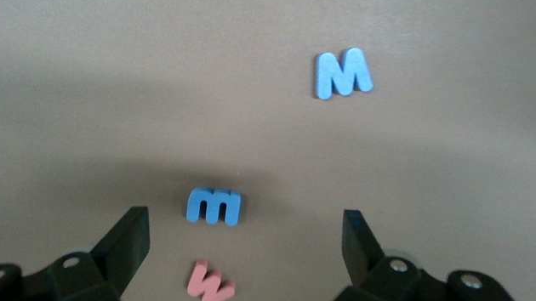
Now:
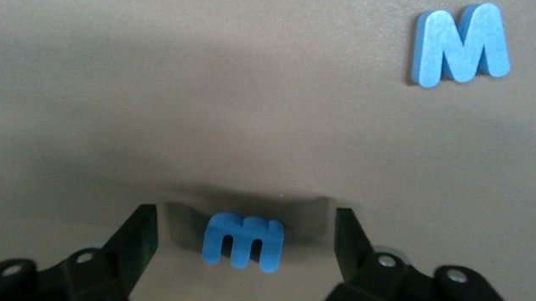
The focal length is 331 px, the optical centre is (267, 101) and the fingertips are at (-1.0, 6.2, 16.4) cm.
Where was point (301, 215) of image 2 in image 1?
[251, 185]
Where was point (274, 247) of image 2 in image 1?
[234, 207]
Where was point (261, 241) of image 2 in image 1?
[225, 203]
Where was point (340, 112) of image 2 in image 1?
[273, 117]
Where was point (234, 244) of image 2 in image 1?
[208, 207]
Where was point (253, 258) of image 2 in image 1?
[221, 216]
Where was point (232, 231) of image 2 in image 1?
[206, 198]
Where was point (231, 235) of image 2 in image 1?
[206, 201]
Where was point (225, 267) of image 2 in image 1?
[202, 224]
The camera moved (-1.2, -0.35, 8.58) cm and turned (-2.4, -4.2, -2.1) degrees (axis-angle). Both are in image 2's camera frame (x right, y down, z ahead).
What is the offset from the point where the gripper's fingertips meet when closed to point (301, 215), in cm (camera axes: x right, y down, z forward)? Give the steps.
Same point in image 1: (251, 185)
Lens distortion: small
Corrected for the turn = (251, 185) rotated by (2.4, 4.2, 2.1) degrees = (273, 170)
Disparity in y = 170 - 215 = -45 px
Pixels from centre = 170 - 101 = 69 px
Depth = (focal length * move down - pixels from centre * move ahead) / disparity = (331 * (-0.35) - 69 * 8.58) / (-45) = (-115.85 - 592.02) / (-45) = -707.87 / (-45) = 15.7 cm
Right of the camera = (x - centre x) * depth / focal length = (301 - 267) * 15.7 / 331 = 1.6 cm
Down from the camera = (y - centre y) * depth / focal length = (215 - 101) * 15.7 / 331 = 5.4 cm
From the fingertips = (right, down, depth) - fingertips = (1.6, 5.4, 15.7) - (-1.0, 6.2, 16.4) = (2.6, -0.8, -0.7) cm
If I closed now, would that point be between the fingertips? maybe
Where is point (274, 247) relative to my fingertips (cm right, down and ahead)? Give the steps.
Same point in image 1: (234, 207)
Lens distortion: small
Corrected for the turn = (234, 207) rotated by (2.4, 4.2, 2.1) degrees = (255, 191)
Disparity in y = 191 - 247 = -56 px
Pixels from centre = 191 - 101 = 90 px
Depth = (focal length * move down - pixels from centre * move ahead) / disparity = (331 * (-0.35) - 90 * 8.58) / (-56) = (-115.85 - 772.2) / (-56) = -888.05 / (-56) = 15.9 cm
Right of the camera = (x - centre x) * depth / focal length = (274 - 267) * 15.9 / 331 = 0.3 cm
Down from the camera = (y - centre y) * depth / focal length = (247 - 101) * 15.9 / 331 = 7.0 cm
From the fingertips = (right, down, depth) - fingertips = (0.3, 7.0, 15.9) - (-1.0, 6.2, 16.4) = (1.3, 0.8, -0.5) cm
If I closed now, would that point be between the fingertips? yes
